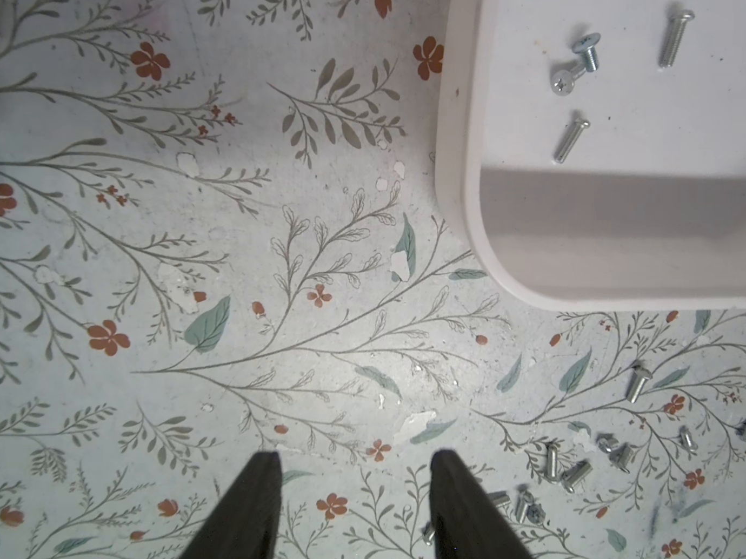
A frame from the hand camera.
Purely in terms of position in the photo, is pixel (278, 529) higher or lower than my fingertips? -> lower
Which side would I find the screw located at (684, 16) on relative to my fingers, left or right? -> right
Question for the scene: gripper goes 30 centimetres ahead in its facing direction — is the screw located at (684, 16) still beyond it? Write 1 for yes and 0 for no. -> 0
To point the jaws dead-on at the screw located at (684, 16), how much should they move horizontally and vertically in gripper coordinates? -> 15.7 centimetres right, then 11.0 centimetres up
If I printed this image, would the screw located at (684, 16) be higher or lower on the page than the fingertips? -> higher
